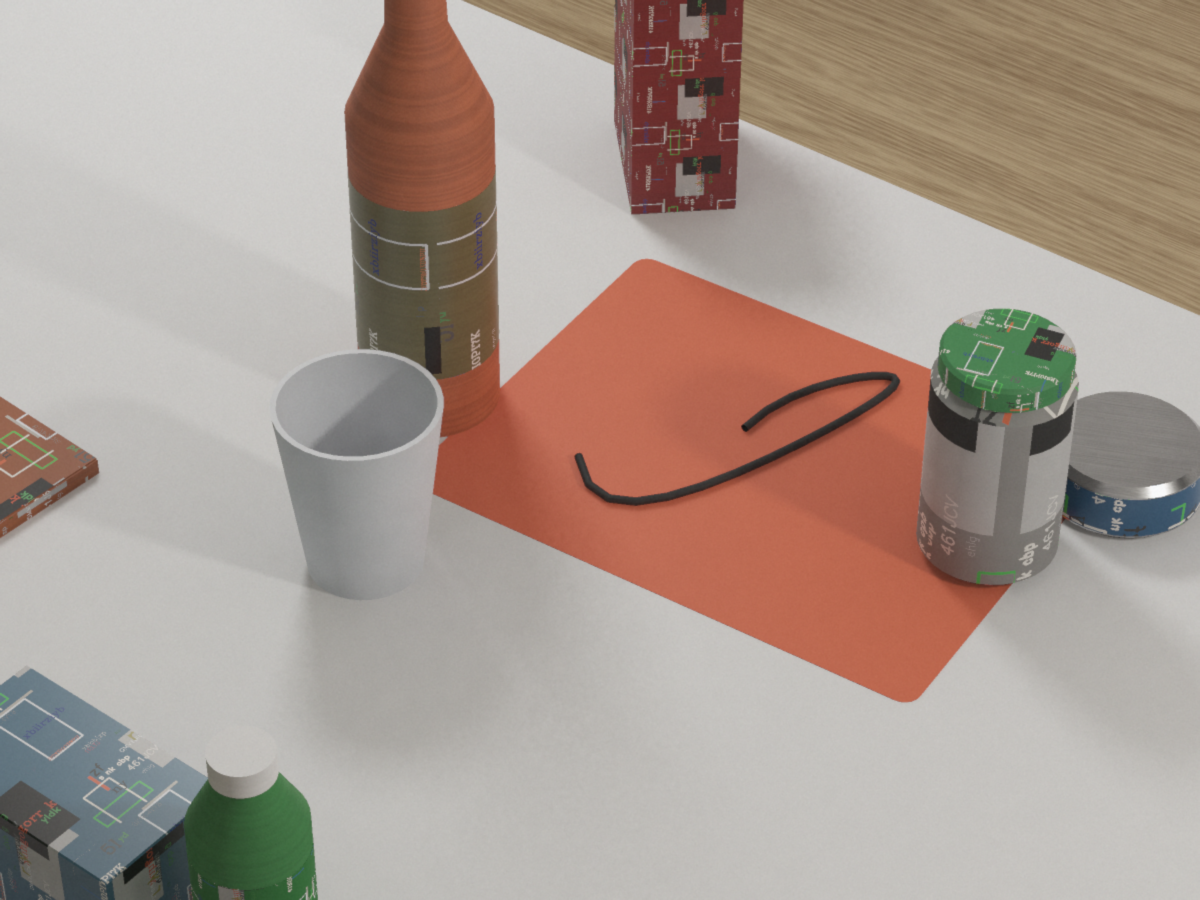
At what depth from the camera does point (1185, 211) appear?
10.173ft

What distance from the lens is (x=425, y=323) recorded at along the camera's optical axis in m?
1.68

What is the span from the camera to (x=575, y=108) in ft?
6.44

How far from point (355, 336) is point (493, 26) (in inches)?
12.58

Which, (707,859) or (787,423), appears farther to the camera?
(787,423)

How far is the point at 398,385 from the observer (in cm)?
162.3

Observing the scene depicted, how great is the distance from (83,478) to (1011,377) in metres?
0.49

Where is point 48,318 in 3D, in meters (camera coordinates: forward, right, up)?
(1.806, -0.308, 0.073)

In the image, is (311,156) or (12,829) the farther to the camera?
(311,156)

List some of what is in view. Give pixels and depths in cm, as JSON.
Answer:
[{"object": "cup", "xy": [360, 496], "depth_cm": 157.5}, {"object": "jar", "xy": [997, 446], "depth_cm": 157.5}]

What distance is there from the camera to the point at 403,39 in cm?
159.1

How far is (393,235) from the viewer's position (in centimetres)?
164.3

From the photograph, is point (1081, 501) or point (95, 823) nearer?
point (95, 823)

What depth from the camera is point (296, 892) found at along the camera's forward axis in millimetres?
1391

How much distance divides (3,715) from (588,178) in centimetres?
57.7

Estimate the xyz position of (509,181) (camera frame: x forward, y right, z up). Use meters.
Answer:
(1.906, -0.053, 0.158)

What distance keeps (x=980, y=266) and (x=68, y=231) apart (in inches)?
20.66

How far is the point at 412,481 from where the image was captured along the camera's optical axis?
5.196 ft
